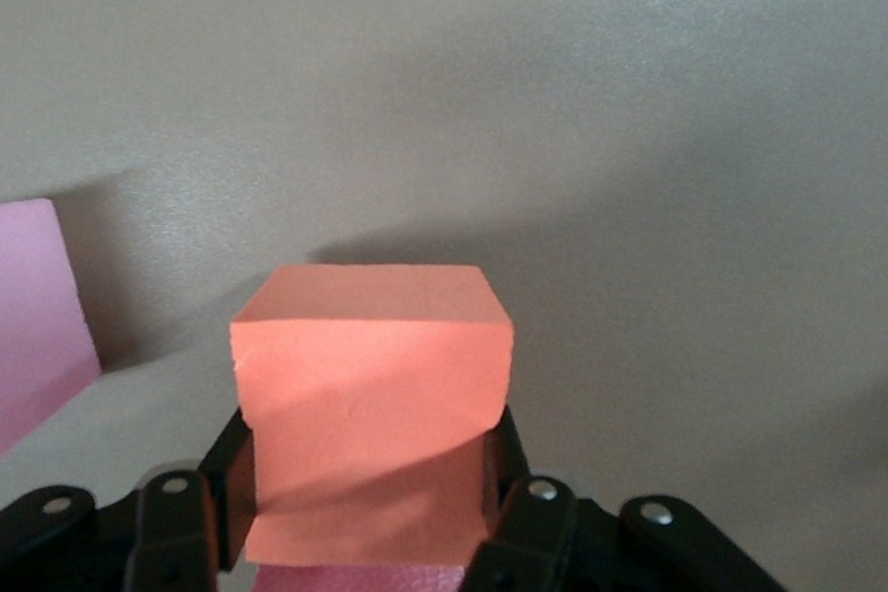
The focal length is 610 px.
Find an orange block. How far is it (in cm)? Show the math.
Pixel: (373, 367)
Opposite edges: (244, 414), (499, 414)
Size in pixels = 499 - 244 = 255 px
Actual size ≈ 5.7 cm
Depth = focal length × actual size / size in pixels = 610 × 5.7 / 255 = 13.6 cm
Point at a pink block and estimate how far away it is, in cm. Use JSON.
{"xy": [0, 351], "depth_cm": 16.5}
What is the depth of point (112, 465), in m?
0.21
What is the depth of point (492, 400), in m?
0.14
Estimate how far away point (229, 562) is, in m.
0.12
